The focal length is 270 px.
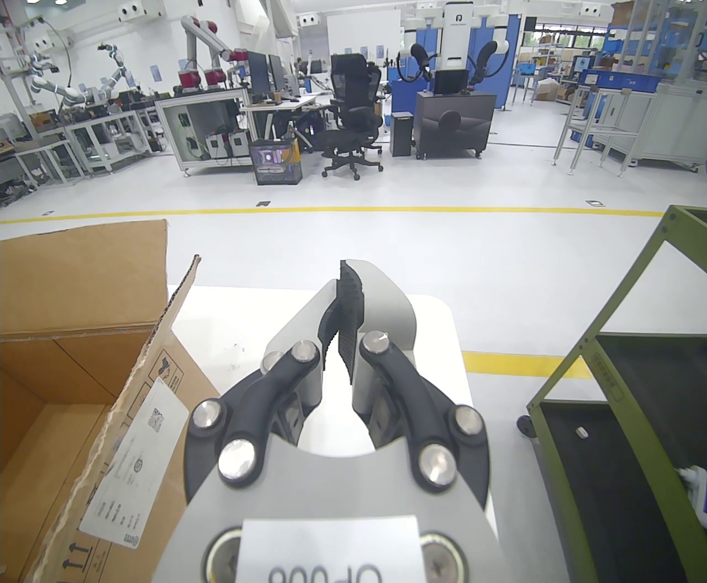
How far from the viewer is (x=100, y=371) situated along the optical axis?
0.363 meters

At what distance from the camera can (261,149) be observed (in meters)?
2.666

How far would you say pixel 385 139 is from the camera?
12.009ft

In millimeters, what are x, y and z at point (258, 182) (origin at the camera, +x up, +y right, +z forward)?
(1085, -894, 2814)

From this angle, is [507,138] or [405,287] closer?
[405,287]

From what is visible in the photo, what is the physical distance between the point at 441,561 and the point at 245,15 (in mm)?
6806

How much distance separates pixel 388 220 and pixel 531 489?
1.718 meters

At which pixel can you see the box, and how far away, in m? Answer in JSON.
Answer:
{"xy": [83, 330], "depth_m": 0.305}

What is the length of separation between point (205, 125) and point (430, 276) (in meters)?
3.328

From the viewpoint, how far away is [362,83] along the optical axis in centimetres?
261.6

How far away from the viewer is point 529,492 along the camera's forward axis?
0.761 meters

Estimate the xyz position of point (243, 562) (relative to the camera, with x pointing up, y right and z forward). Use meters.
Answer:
(-0.050, -0.017, 0.044)

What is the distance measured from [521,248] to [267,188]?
2.346m

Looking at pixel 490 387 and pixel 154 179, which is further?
pixel 154 179

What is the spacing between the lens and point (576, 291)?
4.409 feet

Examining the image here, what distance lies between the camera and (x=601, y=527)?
544mm

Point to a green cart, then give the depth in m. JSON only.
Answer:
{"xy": [623, 387], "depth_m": 0.479}

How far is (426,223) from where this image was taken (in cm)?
195.6

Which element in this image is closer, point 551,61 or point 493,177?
point 493,177
